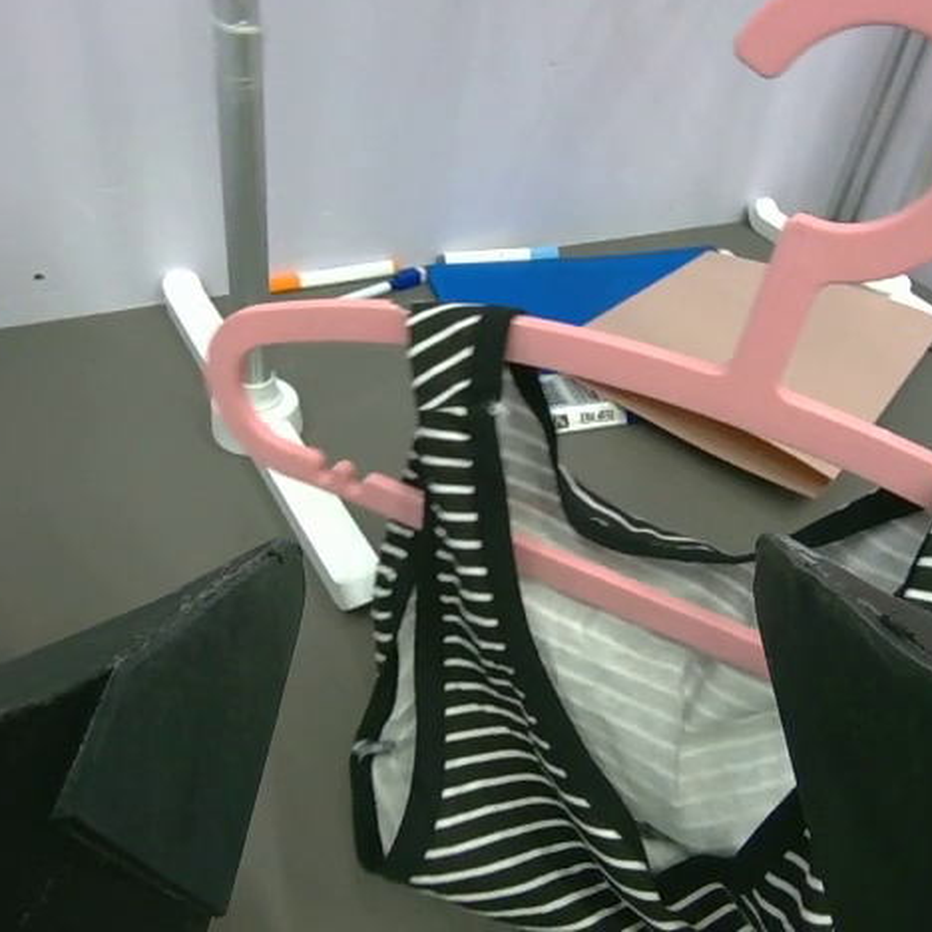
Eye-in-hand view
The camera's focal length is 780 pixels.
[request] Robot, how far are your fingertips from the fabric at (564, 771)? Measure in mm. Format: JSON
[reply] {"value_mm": 170}
